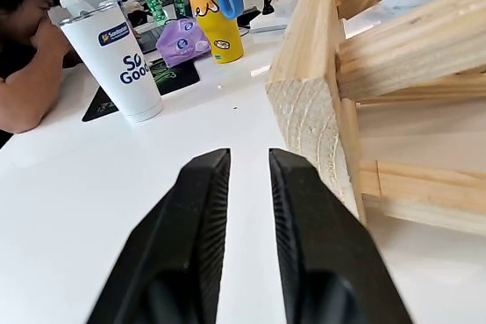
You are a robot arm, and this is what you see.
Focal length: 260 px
> Where should a robot be, right or left of the white tumbler, to push it away from the side edge of the picture it's nearest?
A: left
B: right
A
> Suppose the image were accidentally flipped top-to-bottom. On which side of centre would the white tumbler then be, left or right?
A: left
B: right
A
